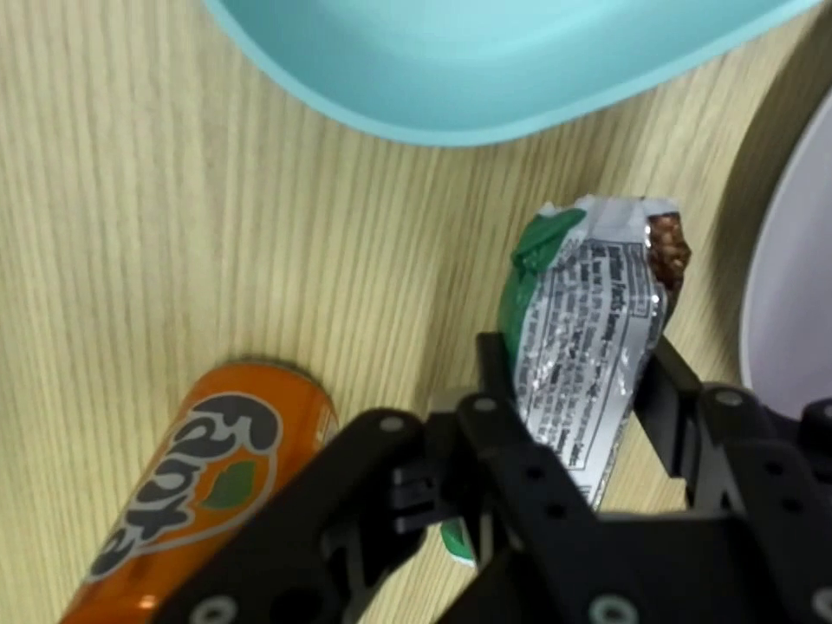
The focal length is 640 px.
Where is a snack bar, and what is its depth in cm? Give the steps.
Pixel: (597, 277)
Edges: (501, 304), (648, 360)
Span in the image = √((648 − 501)² + (360 − 304)²) = 157 px
Actual span ≈ 3.8 cm
Distance = focal length × actual span ÷ span in the image = 640 × 3.8 ÷ 157 = 15.5 cm
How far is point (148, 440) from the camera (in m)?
0.249
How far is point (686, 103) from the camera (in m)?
0.183
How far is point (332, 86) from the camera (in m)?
0.156
